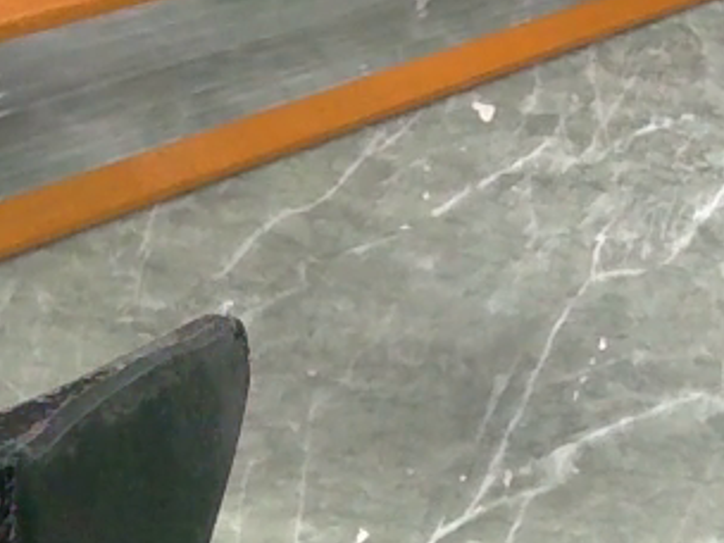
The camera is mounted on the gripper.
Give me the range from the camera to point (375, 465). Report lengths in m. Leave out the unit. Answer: 0.444
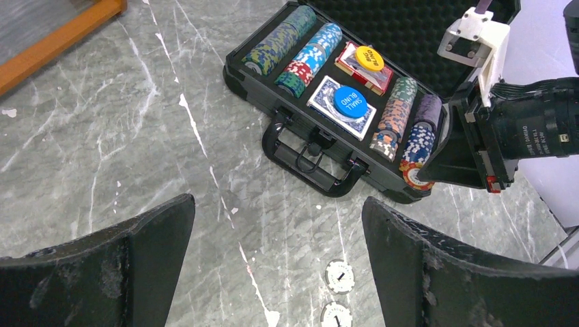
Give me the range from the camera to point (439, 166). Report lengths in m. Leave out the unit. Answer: 0.332
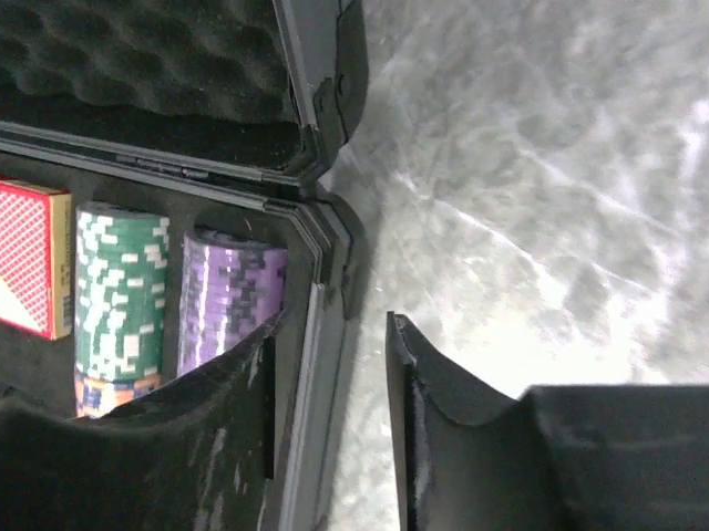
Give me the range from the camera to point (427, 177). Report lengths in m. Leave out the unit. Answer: 0.198
